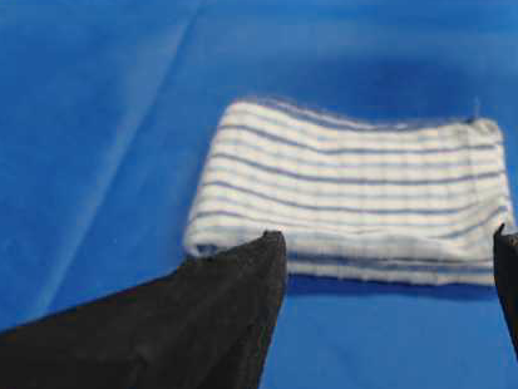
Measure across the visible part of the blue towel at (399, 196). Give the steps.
True span ≈ 18.1 cm
Edges: (199, 180), (510, 206)
Span in pixels = √((510 - 199)² + (206 - 180)²) = 312 px
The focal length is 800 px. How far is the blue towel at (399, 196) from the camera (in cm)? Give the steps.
Distance = focal length × true span / span in pixels = 800 × 18.1 / 312 = 46.4 cm
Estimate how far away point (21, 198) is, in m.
0.486
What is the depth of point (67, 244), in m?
0.459
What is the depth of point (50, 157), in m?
0.518
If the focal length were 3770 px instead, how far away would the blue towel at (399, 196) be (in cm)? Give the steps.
Distance = focal length × true span / span in pixels = 3770 × 18.1 / 312 = 218.7 cm
